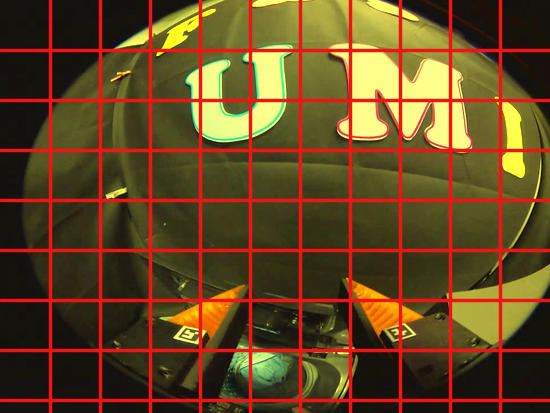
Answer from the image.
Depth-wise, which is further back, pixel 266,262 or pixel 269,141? That's pixel 266,262.
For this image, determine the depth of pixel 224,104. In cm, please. About 42.1 cm from the camera.
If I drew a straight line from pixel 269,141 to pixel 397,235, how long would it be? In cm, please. Estimated: 43.2 cm.
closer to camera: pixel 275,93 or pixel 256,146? I'd say pixel 275,93.
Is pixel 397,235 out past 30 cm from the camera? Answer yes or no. yes
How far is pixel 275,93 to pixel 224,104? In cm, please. I'd say 14.2 cm.
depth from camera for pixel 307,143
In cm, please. Around 40.8 cm.
